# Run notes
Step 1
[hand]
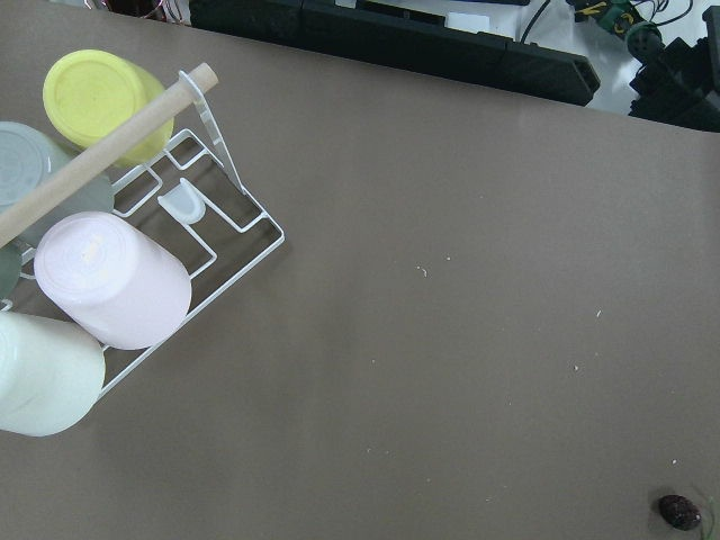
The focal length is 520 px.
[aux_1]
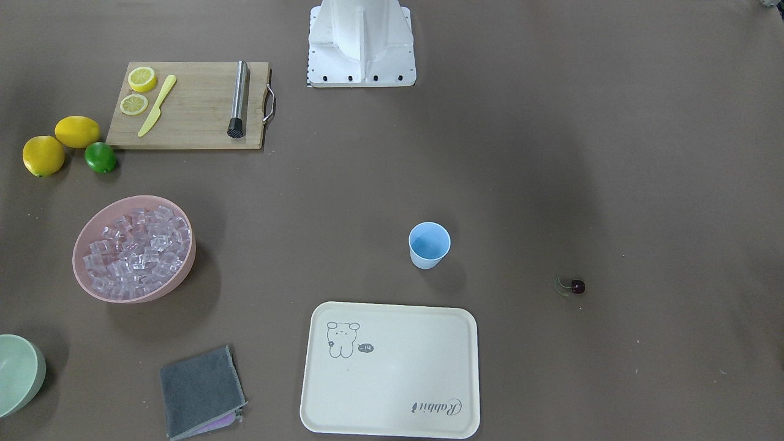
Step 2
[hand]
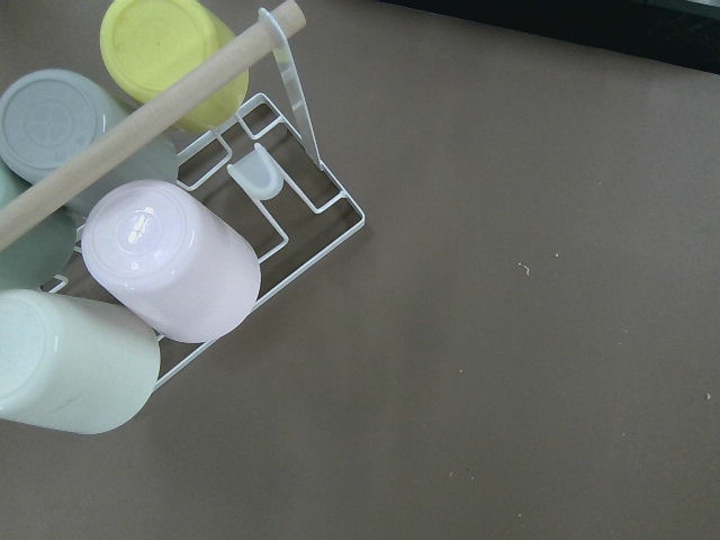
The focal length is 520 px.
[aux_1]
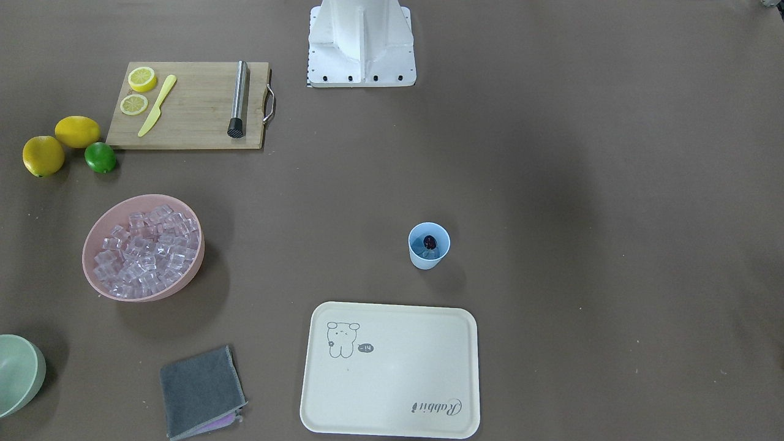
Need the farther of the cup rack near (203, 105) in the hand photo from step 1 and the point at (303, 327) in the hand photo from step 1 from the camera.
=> That would be the point at (303, 327) in the hand photo from step 1.
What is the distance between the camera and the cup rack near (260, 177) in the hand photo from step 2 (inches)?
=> I'd estimate 9.6 in.
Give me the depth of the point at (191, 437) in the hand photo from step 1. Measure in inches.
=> The depth is 16.8 in.
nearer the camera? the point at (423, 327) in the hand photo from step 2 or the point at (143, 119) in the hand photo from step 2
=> That's the point at (143, 119) in the hand photo from step 2.
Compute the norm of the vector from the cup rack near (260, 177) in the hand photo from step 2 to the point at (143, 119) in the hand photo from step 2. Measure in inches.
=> Straight line: 2.3 in.
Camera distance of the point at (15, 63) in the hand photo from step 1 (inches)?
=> Maybe 18.5 in.
